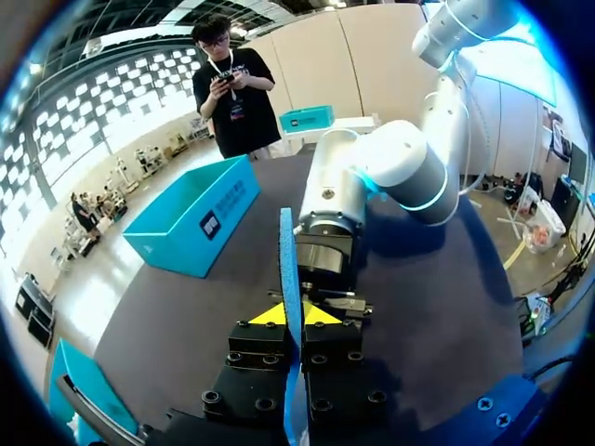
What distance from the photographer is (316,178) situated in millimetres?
276

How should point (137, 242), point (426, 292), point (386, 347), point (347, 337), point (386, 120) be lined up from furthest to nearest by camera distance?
point (386, 120) > point (137, 242) > point (426, 292) > point (386, 347) > point (347, 337)

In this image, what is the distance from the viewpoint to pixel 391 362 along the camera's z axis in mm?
196

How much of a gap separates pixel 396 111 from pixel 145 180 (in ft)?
26.700

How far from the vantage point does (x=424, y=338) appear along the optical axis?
20.4 centimetres

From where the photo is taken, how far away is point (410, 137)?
0.186 metres

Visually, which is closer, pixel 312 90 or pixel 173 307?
pixel 173 307

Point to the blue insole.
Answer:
(289, 259)

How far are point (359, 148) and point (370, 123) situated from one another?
131.2cm

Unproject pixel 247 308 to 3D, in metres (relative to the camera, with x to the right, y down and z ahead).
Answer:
(-0.087, 0.146, 0.323)

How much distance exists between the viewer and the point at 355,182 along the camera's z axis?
26.1 centimetres

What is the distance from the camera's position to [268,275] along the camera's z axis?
37.4 centimetres

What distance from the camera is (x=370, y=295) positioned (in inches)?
11.29

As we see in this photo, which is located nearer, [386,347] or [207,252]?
[386,347]

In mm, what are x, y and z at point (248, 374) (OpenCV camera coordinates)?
(-19, 58, 60)

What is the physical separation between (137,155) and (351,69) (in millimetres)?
7488

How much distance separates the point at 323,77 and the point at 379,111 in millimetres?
637

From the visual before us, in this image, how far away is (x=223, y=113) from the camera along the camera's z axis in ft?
2.949
